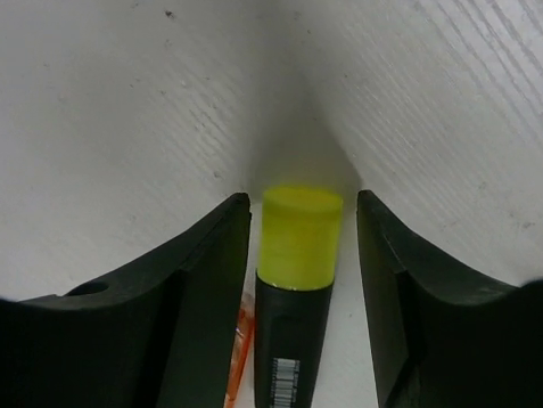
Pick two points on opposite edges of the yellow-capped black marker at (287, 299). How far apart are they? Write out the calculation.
True size ≈ 2.5 cm
Edge pixels: (256, 297), (328, 303)
Size in pixels = √((328 − 256)² + (303 − 297)²) = 72 px
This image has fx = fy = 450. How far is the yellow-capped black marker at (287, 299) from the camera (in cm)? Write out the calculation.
Depth = focal length × true size ÷ size in pixels = 450 × 2.5 ÷ 72 = 15.6 cm
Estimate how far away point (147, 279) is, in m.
0.08
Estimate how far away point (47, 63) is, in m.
0.14
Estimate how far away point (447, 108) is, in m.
0.14
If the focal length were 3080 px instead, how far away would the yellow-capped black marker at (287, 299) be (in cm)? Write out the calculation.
Depth = focal length × true size ÷ size in pixels = 3080 × 2.5 ÷ 72 = 106.9 cm
